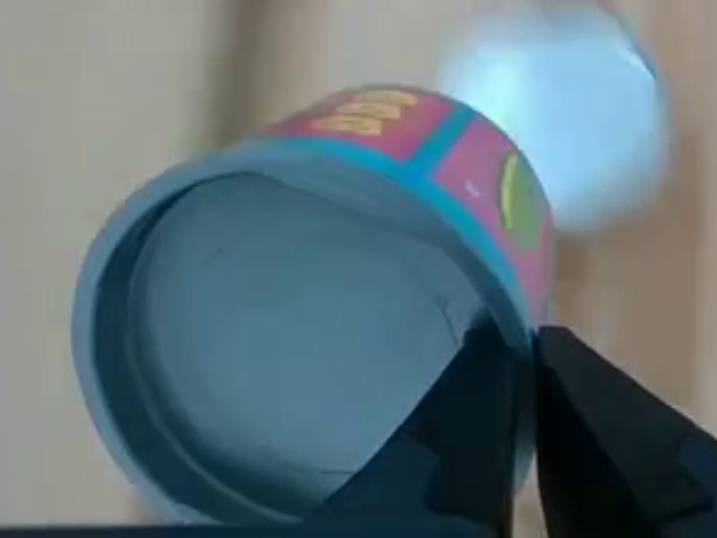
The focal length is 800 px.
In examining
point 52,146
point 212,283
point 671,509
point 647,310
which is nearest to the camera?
point 671,509

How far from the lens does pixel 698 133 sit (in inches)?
12.73

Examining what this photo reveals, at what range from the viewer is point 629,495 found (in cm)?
6.3

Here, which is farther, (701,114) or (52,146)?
(52,146)

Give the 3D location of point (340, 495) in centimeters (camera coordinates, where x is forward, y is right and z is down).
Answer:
(6.5, -0.1, 1.8)

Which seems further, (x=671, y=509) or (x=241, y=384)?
(x=241, y=384)

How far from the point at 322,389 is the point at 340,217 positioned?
27 millimetres

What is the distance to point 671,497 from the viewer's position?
61mm

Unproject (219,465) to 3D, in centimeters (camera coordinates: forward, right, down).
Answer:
(12.7, -2.1, 3.0)

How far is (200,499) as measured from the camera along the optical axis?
12.4 cm

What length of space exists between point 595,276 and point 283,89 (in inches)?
6.56

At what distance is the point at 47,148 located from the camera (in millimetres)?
350

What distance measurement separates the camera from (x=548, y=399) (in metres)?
0.089

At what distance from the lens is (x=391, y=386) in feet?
0.395

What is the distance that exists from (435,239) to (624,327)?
24.3 centimetres

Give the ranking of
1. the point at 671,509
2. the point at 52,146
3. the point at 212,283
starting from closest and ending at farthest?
the point at 671,509 < the point at 212,283 < the point at 52,146

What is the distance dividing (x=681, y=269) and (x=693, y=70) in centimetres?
8.7

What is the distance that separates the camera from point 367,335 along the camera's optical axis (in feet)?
0.391

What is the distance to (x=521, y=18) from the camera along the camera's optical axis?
1.145ft

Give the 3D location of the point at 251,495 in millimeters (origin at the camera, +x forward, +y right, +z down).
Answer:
(127, -16, 35)

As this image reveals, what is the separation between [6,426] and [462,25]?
25.6 cm

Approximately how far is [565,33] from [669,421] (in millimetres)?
301

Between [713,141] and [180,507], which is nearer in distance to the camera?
[180,507]
